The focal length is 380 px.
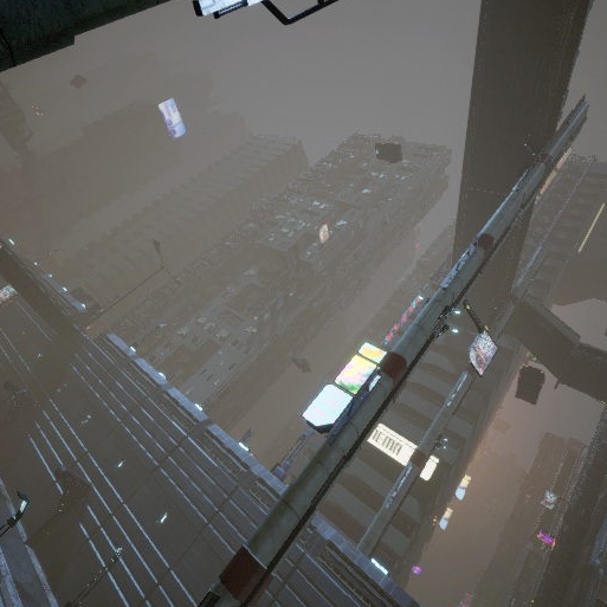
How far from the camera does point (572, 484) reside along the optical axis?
173 ft

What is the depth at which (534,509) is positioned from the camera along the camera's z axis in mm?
72783

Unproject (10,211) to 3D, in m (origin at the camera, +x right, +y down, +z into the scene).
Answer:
(-55.51, -17.44, 67.15)

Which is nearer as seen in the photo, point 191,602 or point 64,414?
point 191,602

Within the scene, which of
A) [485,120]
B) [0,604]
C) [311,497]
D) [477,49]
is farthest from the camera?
[485,120]

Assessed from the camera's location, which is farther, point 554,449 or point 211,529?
point 554,449

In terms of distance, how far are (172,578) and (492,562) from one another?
58634 mm

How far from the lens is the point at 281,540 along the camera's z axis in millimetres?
12706

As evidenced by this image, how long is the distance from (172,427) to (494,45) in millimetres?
36091

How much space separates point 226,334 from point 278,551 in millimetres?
44214

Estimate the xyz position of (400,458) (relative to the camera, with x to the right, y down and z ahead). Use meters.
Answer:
(8.97, 14.50, 36.98)

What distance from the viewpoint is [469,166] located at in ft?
105

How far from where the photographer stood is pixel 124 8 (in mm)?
3815

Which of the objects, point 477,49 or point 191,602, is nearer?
point 191,602

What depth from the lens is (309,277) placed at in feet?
196

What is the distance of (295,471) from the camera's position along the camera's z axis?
38.0 meters

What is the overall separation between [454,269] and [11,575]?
2997 centimetres

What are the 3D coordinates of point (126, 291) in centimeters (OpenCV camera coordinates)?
(-3620, -245, 7455)

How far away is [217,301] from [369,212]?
106 feet

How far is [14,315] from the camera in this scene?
146 feet

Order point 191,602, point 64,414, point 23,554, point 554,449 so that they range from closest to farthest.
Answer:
point 191,602 < point 23,554 < point 64,414 < point 554,449

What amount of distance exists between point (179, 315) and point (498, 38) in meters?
51.9

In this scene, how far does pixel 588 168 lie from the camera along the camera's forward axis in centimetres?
5940
